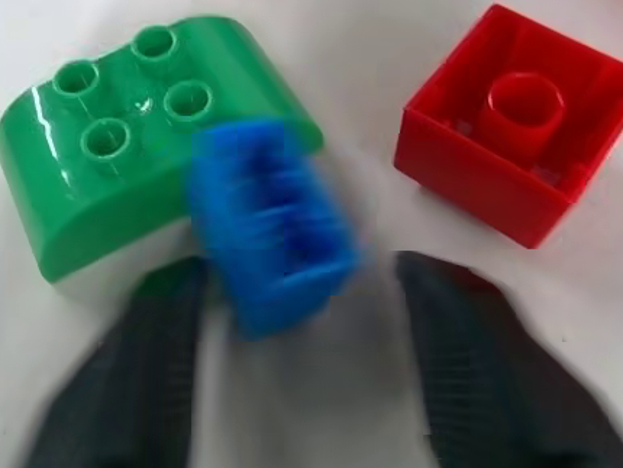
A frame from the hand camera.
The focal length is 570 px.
<question>Would the small blue brick at <268, 223> be more than 5 centimetres from the camera in this shot? Reply YES or NO.</question>
<answer>YES.</answer>
<question>What depth does the camera see the spot at <581, 158> at (centimetres)? A rough figure will do. Write numbers in words.</question>
<answer>Ten centimetres.</answer>
<question>Between the spot at <96, 115> and the small blue brick at <268, 223>, how far is it (centimetres)? A rough figure will do. Write numbers in words.</question>
<answer>Four centimetres.</answer>
<question>I want to know how far the spot at <413, 135> is from the camera. I need it in centimetres. A rough figure will do. Write numbers in words.</question>
<answer>Ten centimetres.</answer>
<question>Please report the distance between the lens and the spot at <517, 112>. I need it in centimetres. A rough figure will do. Write numbers in words.</question>
<answer>Ten centimetres.</answer>
<question>how far the spot at <413, 135> from the spot at <581, 158>
I need it in centimetres. A rough figure will do. Write numbers in words.</question>
<answer>Three centimetres.</answer>
<question>What's the camera's distance to the spot at <55, 225> (centimetres)? A rough figure will do. Write numbers in words.</question>
<answer>Nine centimetres.</answer>
